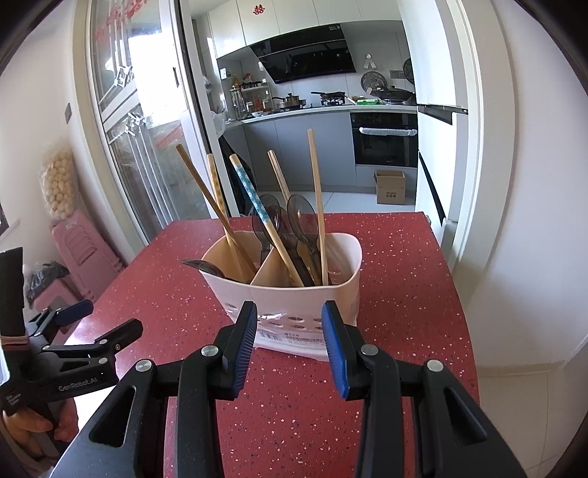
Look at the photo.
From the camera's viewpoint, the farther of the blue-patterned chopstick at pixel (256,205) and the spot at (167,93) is the spot at (167,93).
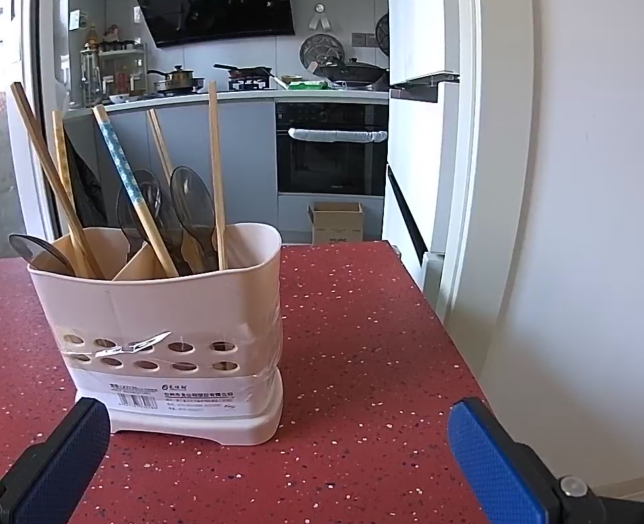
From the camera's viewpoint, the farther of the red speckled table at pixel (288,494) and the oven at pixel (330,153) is the oven.
